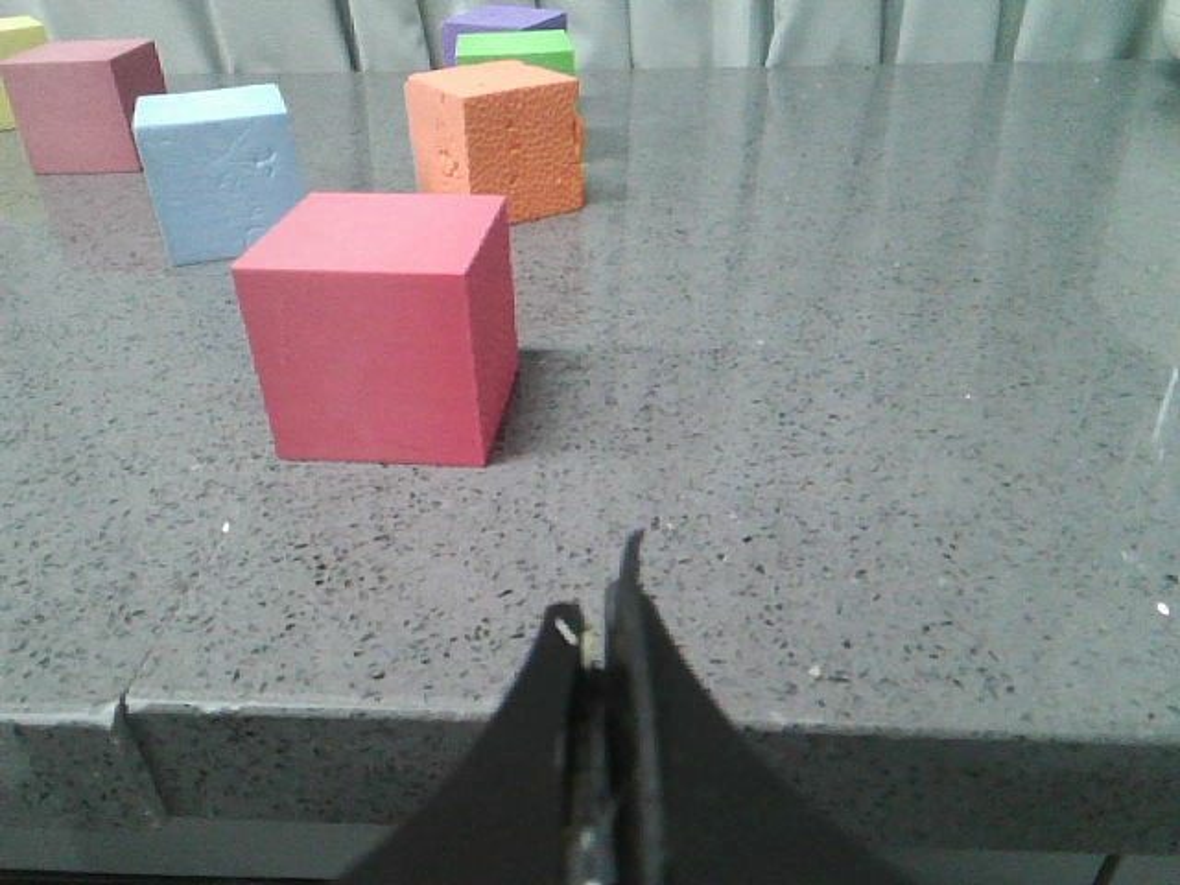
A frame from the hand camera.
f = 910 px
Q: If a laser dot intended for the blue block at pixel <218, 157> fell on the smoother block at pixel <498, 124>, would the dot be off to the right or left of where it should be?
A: right
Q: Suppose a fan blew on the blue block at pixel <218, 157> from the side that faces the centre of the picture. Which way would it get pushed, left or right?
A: left
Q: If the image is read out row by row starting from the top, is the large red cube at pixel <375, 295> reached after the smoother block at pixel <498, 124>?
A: yes
